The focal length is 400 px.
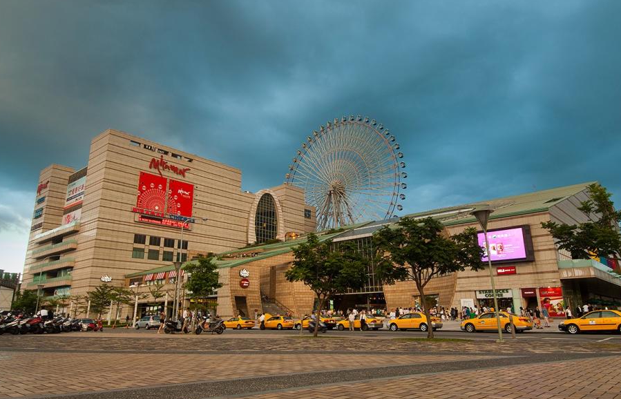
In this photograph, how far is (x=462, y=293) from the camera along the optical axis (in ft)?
179

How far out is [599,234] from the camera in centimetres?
1884

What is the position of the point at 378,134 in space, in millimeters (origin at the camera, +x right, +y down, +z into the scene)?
(11911, -11351, 71234)

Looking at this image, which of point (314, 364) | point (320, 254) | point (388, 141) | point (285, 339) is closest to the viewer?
point (314, 364)

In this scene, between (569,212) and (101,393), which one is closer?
(101,393)

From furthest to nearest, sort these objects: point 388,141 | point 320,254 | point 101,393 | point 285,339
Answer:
point 388,141
point 320,254
point 285,339
point 101,393

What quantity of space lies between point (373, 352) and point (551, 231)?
1295 centimetres

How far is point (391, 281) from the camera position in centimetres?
2517

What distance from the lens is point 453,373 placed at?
341 inches

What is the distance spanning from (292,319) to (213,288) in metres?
9.52

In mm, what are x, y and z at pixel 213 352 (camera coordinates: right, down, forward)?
(-3673, 5772, 15276)

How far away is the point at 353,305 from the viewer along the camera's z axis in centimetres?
7437

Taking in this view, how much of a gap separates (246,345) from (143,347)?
4548 mm

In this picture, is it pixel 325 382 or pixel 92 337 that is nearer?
pixel 325 382

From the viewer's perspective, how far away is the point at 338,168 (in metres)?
79.7

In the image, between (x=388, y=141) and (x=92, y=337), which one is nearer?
(x=92, y=337)

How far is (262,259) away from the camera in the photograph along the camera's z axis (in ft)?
224

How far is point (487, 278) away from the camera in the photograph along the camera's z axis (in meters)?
53.0

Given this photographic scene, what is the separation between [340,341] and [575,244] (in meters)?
12.8

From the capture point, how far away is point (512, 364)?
33.9 ft

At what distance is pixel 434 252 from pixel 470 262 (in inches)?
108

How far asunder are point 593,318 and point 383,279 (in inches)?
564

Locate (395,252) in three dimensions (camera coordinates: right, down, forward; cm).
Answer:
(492, 306, 2345)
